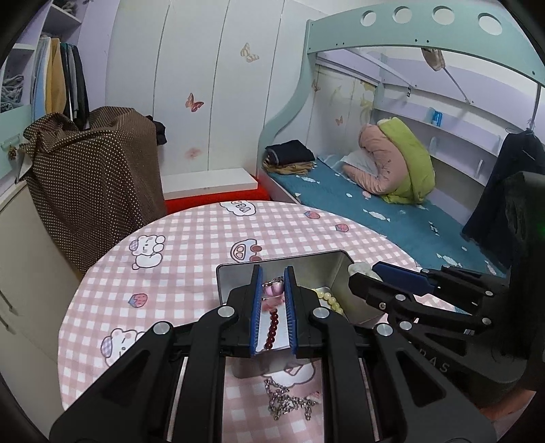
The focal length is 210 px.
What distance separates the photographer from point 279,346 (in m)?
0.187

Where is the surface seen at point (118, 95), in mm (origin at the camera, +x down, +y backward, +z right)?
(-768, -864, -961)

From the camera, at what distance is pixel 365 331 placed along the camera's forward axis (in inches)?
2.77

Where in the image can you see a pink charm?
(274, 290)

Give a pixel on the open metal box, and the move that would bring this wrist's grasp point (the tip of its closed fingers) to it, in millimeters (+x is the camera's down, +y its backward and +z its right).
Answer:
(307,264), offset (15, -93, 38)

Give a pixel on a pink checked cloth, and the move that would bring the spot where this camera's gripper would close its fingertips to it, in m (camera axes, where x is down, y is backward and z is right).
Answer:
(191, 245), offset (0.006, -0.174, -0.126)

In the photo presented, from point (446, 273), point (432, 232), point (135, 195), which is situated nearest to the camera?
point (446, 273)

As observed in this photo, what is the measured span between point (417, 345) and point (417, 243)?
1.054m

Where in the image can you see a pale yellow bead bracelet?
(329, 300)

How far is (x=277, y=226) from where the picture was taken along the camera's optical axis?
0.375 meters

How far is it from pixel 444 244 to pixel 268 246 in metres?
1.131

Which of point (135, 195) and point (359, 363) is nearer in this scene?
point (359, 363)

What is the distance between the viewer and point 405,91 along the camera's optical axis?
4.413 feet

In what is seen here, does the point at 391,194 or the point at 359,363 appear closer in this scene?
the point at 359,363

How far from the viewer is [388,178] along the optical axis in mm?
1196

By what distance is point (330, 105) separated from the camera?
1521mm

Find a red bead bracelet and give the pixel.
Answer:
(273, 327)

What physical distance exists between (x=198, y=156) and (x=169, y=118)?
0.355 metres

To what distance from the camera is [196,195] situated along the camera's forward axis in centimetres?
118.4

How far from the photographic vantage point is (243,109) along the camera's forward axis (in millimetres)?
1301

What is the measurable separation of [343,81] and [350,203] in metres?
1.132

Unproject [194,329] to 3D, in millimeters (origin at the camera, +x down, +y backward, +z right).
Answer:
(41, -66, -29)
